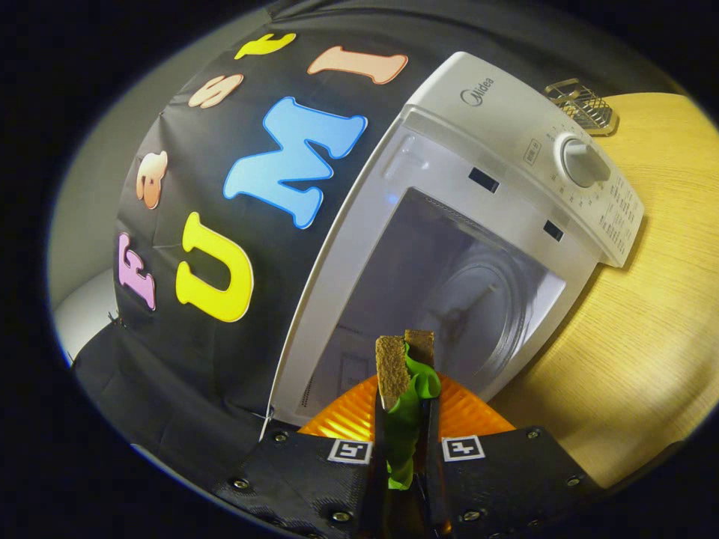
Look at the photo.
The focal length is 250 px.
<question>For this image, determine the depth of the round dial at (583, 161). Give it in mm. Digits only.</question>
<answer>90</answer>
<question>Judging by depth only, is the spot at pixel (304, 305) nearer to the viewer than the spot at pixel (444, 141)? Reply YES or NO.</question>
<answer>NO</answer>
<question>Pick the farther one: the spot at pixel (269, 252) or the white microwave at (520, 120).</question>
<answer>spot at pixel (269, 252)</answer>
<question>Estimate the camera's range to the spot at pixel (402, 391). Give it in mm. Digits only.</question>
<answer>100</answer>
<question>When you look at this picture and think about how far things are from the camera, which would you say is nearer, the spot at pixel (516, 230) or the spot at pixel (228, 252)?</question>
<answer>spot at pixel (516, 230)</answer>
